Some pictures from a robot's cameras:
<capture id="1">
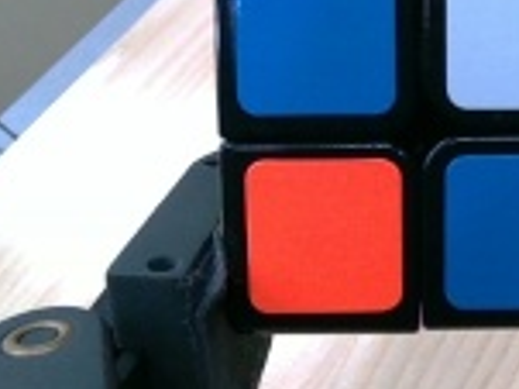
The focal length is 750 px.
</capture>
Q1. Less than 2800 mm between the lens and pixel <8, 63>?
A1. Yep.

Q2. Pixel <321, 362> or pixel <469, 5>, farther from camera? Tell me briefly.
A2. It would be pixel <321, 362>.

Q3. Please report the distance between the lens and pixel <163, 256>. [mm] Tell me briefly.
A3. Pixel <163, 256> sits about 80 mm away.

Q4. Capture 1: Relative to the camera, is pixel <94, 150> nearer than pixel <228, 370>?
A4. Nope.

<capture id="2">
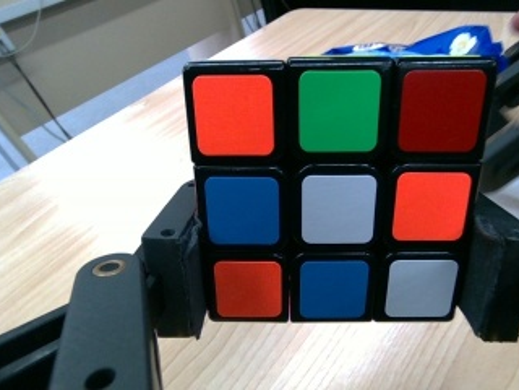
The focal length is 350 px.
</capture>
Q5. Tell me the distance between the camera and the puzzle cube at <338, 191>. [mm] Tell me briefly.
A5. Looks like 78 mm.

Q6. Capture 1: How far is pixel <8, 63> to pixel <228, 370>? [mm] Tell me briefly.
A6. The distance is about 1610 mm.

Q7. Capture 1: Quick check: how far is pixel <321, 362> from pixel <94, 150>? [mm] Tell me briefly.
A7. It comes to 238 mm.

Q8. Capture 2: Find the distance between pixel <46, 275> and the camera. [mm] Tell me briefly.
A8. Around 277 mm.

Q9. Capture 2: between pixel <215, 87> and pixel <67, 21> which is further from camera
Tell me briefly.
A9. It's pixel <67, 21>.

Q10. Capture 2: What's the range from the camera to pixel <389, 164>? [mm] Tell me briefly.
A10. 76 mm from the camera.

